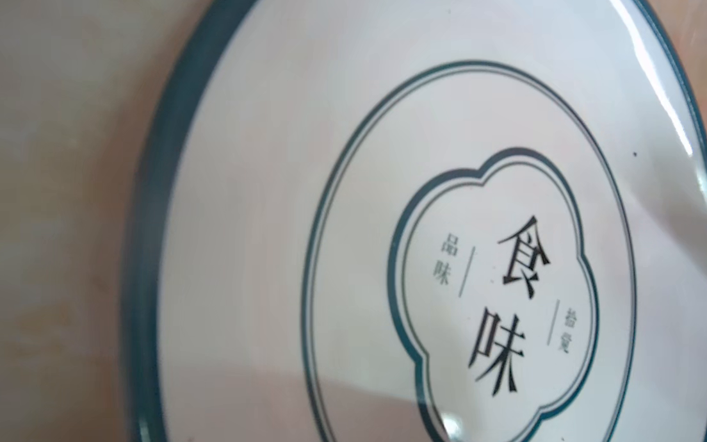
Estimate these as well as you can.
Looking through the camera, the spot at (567, 238) is about 12 centimeters away.
The segment joining the spot at (704, 210) and the spot at (296, 343) has a length of 15 centimeters.
In this image, the depth of the spot at (654, 24) is roughly 13 centimeters.
In the real scene, the spot at (632, 85) and the spot at (654, 24) are separated by 2 centimeters, point to point.
The spot at (632, 85) sits 13 centimeters from the camera.
The actual distance between the spot at (677, 364) and the spot at (590, 208) is close to 6 centimeters.
